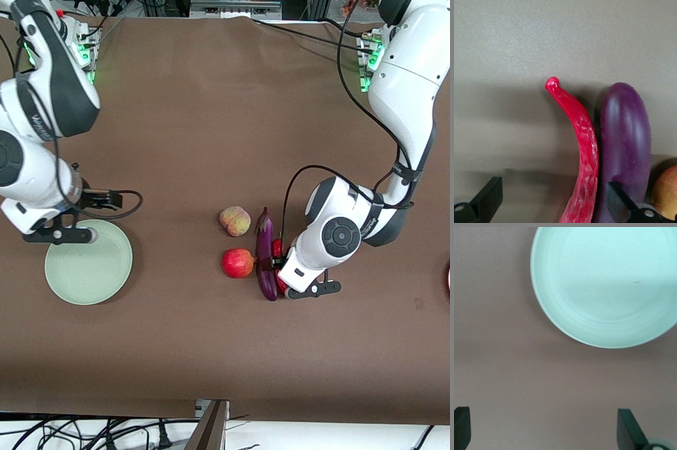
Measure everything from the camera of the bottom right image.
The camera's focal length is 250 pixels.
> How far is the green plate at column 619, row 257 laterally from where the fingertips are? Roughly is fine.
Right by 9 centimetres.
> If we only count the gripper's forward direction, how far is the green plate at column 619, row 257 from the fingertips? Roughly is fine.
About 19 centimetres.
